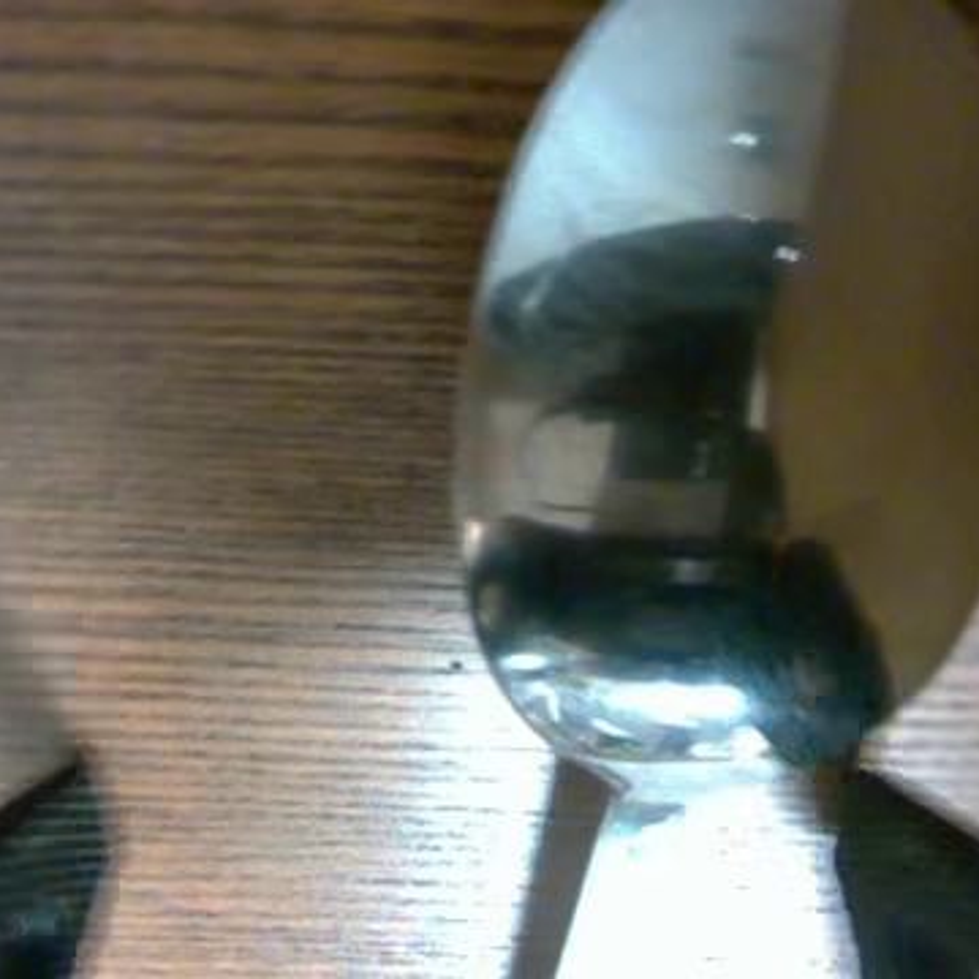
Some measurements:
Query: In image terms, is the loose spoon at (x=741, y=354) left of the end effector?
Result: no
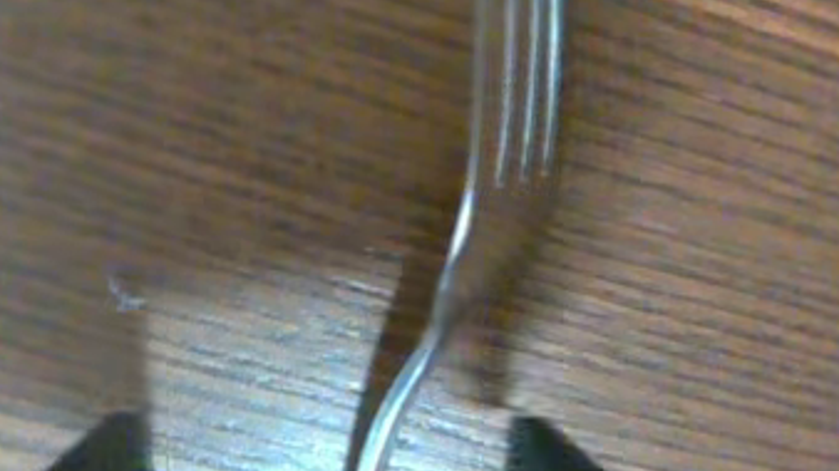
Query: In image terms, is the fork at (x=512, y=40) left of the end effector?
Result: no
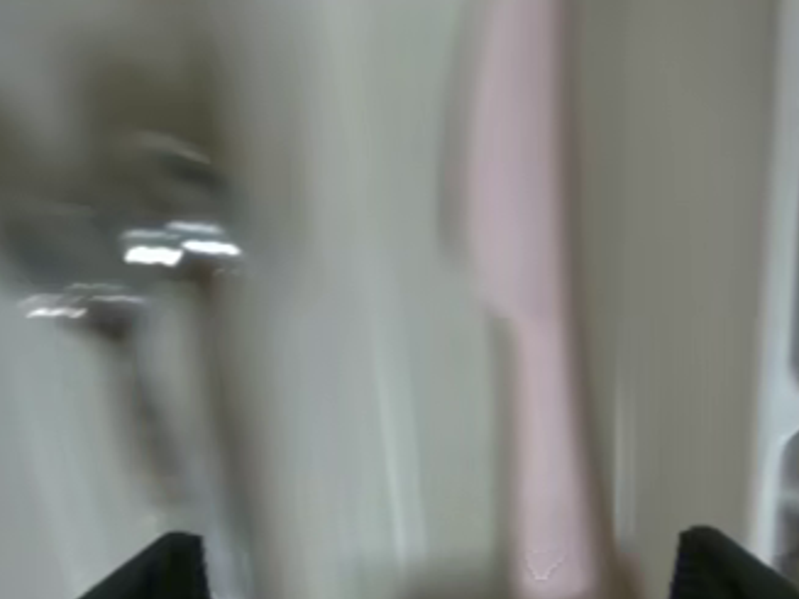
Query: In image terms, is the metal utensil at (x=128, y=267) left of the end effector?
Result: yes
